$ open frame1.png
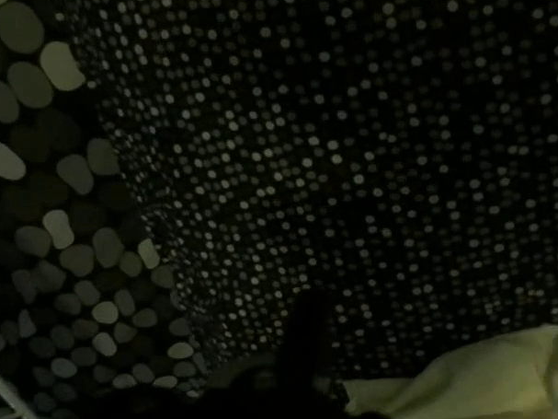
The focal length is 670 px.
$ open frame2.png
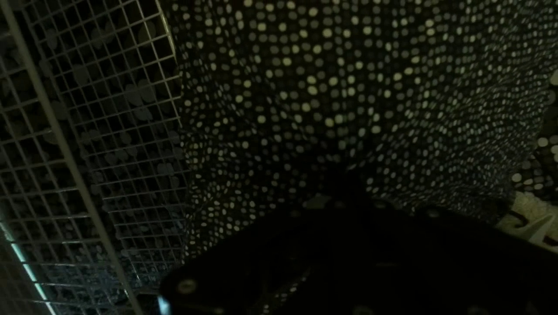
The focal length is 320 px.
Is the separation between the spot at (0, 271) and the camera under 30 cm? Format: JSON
{"result": false}
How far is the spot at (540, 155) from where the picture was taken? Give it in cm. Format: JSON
{"result_cm": 34.0}
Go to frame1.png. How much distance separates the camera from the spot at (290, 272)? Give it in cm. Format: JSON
{"result_cm": 34.9}
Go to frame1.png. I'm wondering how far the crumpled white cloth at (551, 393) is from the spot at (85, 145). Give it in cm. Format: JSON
{"result_cm": 34.1}
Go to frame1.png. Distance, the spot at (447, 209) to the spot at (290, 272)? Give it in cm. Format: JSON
{"result_cm": 8.9}
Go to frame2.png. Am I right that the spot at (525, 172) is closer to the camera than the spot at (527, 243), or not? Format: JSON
{"result": false}
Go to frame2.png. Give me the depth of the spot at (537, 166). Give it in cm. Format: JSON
{"result_cm": 34.3}
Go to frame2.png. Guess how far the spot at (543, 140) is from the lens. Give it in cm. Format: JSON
{"result_cm": 33.4}
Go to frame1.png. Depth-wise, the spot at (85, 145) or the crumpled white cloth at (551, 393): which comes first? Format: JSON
{"result": "crumpled white cloth at (551, 393)"}
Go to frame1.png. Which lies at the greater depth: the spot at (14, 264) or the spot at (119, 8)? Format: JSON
{"result": "spot at (14, 264)"}
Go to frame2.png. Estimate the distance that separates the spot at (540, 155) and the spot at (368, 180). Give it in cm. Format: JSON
{"result_cm": 29.3}
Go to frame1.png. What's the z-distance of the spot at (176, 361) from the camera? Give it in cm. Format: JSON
{"result_cm": 59.2}
